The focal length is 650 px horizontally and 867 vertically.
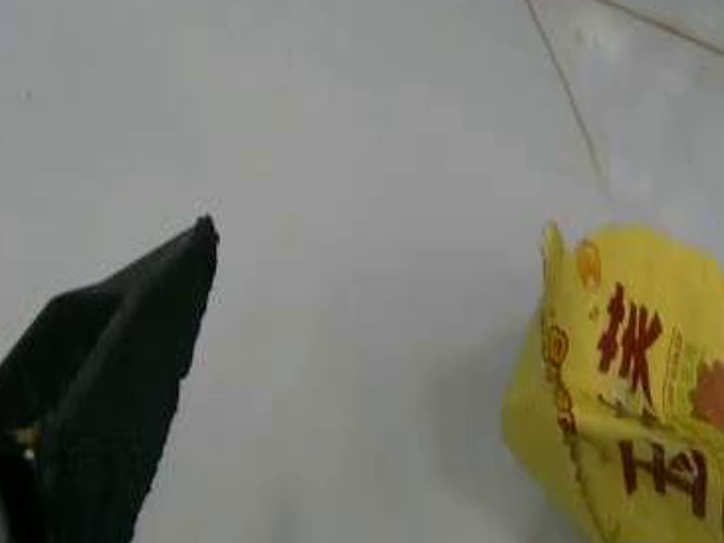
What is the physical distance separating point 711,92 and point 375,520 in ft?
0.668

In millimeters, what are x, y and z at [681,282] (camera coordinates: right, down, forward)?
(74, 2, 143)

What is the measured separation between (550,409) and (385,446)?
4.2cm

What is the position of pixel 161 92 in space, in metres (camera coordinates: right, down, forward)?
(-0.063, -0.043, 0.210)

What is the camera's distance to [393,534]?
0.456 ft

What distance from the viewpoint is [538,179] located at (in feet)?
0.680

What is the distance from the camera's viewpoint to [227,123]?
205mm

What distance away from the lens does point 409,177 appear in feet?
0.660

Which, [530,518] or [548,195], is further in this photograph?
[548,195]

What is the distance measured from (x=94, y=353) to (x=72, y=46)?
0.522 feet

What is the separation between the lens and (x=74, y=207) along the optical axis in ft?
0.589

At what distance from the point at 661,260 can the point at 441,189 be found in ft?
0.242

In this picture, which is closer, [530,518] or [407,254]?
[530,518]

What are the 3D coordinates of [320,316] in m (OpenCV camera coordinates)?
(-0.010, 0.008, 0.168)

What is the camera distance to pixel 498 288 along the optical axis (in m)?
0.180

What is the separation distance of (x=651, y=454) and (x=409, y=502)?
0.170ft

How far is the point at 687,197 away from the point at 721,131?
0.043 metres

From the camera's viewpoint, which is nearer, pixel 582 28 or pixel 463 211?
pixel 463 211

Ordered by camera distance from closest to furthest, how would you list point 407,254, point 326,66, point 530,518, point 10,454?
point 10,454 → point 530,518 → point 407,254 → point 326,66

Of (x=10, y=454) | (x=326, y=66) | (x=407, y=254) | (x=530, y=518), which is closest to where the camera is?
(x=10, y=454)

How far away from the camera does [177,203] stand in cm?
18.5

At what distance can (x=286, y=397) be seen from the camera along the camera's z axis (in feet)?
0.506

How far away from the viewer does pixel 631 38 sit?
26.6cm
